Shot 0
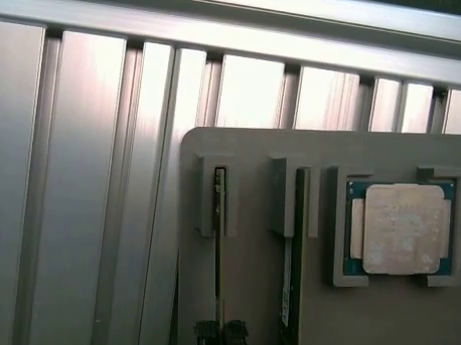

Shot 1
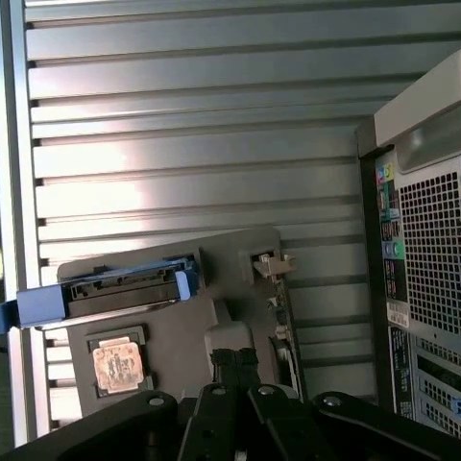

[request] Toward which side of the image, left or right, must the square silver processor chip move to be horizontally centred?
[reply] Right.
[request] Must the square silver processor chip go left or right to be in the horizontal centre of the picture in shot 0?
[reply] Left.
